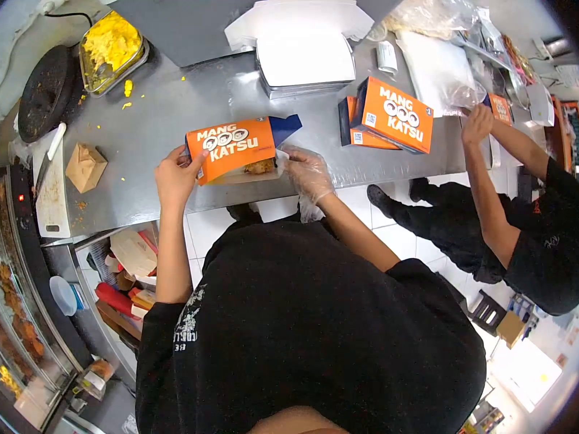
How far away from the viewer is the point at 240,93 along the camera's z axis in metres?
0.451

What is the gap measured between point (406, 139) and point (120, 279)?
60.28 inches

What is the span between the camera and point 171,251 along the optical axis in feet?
1.083

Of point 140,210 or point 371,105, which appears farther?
point 140,210

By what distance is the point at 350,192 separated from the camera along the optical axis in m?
1.460

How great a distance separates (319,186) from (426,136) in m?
0.265

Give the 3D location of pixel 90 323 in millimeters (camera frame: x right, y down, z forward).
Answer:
(-727, 404, 497)

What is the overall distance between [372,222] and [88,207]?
153.2cm

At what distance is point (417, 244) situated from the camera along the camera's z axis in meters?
1.537

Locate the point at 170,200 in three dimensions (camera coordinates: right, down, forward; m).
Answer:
(-0.195, -0.027, 0.328)

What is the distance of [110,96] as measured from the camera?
15.30 inches

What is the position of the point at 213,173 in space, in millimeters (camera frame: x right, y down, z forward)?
(-135, -79, 377)

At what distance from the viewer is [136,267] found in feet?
3.013

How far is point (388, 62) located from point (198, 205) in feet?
1.995

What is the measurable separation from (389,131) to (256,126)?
25.3 centimetres

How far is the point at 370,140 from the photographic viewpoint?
0.438 m

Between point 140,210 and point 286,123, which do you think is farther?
point 140,210

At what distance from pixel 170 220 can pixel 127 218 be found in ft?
0.856

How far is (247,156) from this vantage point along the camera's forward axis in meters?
0.362

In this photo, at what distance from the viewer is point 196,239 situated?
55.31 inches
